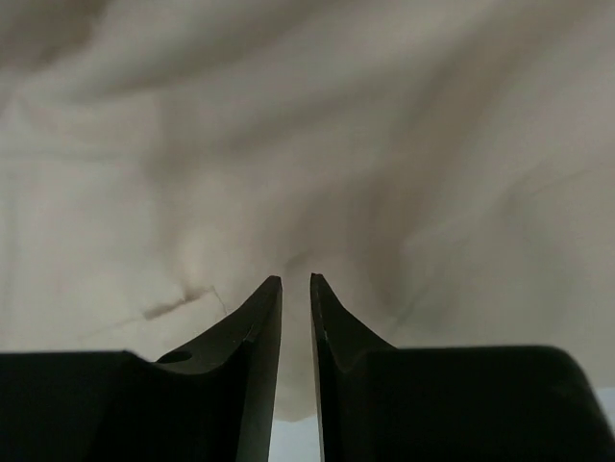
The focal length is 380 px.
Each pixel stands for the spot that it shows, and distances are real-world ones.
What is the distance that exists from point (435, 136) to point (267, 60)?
0.217 feet

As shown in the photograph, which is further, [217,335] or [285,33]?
[285,33]

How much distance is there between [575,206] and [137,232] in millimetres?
198

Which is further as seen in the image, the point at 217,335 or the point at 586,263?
the point at 586,263

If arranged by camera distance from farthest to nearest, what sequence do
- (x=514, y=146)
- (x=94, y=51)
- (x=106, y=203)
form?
(x=106, y=203), (x=94, y=51), (x=514, y=146)

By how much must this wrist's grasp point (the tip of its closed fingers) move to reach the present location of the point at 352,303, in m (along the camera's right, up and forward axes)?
(0.026, -0.014, 0.032)

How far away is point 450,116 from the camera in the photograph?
12.8cm

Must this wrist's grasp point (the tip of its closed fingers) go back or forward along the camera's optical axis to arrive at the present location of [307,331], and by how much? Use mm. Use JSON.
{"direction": "forward", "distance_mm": 47}

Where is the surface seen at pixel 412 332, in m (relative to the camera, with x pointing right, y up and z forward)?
(0.051, -0.049, 0.188)

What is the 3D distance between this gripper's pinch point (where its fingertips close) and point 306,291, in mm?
35

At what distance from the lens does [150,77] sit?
15.4cm

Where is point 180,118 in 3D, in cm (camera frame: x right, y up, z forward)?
(-5.4, 4.8, 15.8)

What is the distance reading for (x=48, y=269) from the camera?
253 mm

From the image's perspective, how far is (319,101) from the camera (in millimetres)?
139

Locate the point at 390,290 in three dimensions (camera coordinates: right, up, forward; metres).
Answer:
(0.038, -0.026, 0.178)

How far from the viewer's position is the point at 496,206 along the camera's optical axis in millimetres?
138

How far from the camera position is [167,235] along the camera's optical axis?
0.199 m

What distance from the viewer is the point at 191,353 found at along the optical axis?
0.076 m

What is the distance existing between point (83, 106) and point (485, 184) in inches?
6.75

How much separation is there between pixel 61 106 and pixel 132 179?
0.044 m

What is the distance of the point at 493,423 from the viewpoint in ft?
0.097

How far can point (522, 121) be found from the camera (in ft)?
0.400

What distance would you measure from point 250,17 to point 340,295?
0.120m

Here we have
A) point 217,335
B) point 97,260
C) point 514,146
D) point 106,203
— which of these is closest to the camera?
point 217,335

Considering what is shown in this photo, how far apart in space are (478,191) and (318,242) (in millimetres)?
68

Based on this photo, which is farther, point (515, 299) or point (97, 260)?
point (97, 260)

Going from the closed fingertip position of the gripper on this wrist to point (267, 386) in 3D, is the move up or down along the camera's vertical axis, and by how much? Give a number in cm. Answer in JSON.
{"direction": "down", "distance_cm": 2.1}
